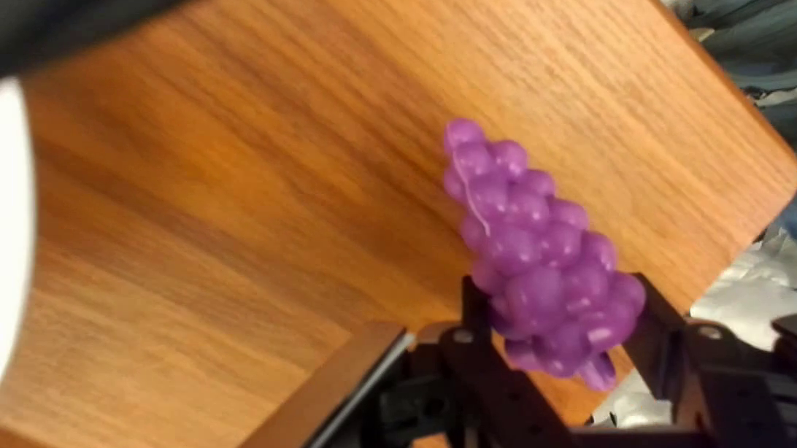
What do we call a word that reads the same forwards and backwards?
A word that reads the same in both directions is called a palindrome.

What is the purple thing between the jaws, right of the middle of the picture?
It is a plastic toy bunch of grapes.

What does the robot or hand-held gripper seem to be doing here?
It seems to be picking up or moving a toy bunch of grapes.

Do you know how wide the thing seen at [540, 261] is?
36 mm

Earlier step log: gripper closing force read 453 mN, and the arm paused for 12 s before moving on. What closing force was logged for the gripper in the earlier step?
453 mN

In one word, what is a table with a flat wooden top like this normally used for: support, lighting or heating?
Support

